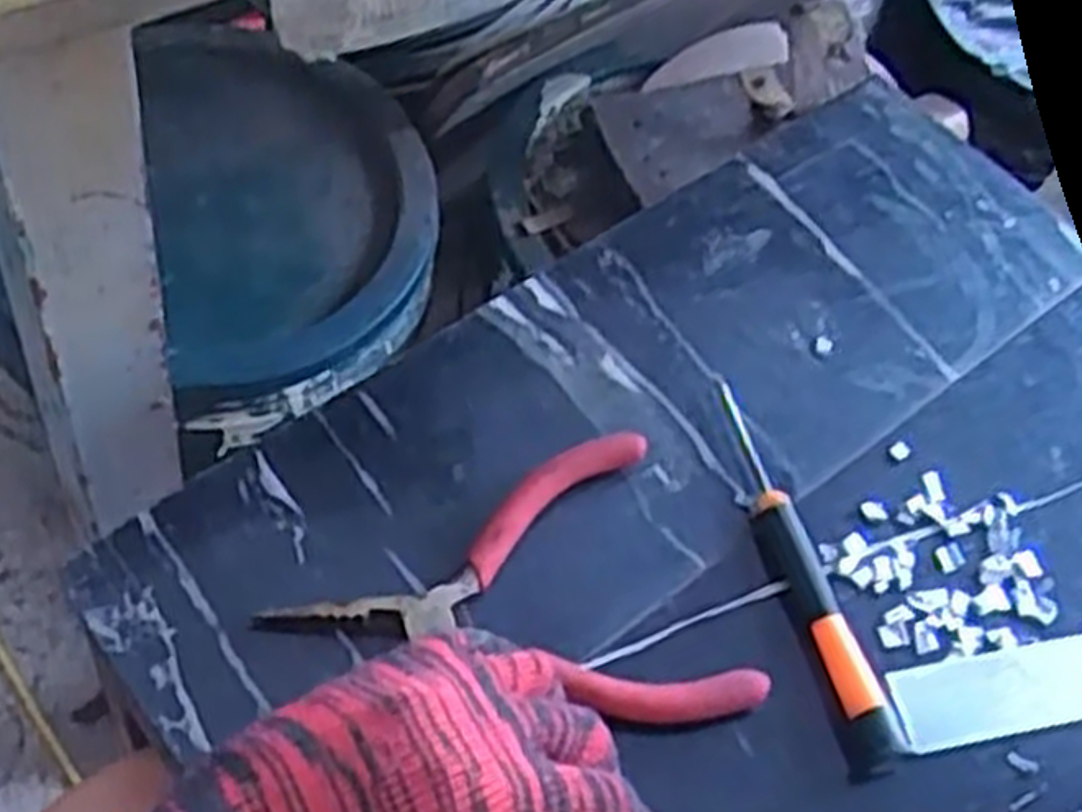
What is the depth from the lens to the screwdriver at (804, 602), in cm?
43.1
